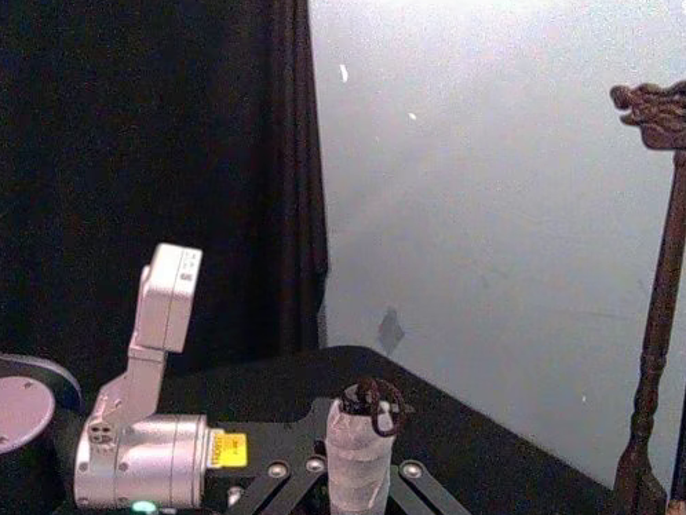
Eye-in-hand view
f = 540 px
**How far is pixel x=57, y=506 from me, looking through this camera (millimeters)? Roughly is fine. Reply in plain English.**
Pixel x=57, y=506 has a depth from the camera of 329 mm.

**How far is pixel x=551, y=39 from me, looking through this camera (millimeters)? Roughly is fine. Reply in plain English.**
Pixel x=551, y=39 has a depth from the camera of 551 mm.

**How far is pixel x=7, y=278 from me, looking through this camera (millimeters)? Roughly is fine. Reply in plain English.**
Pixel x=7, y=278 has a depth from the camera of 765 mm.

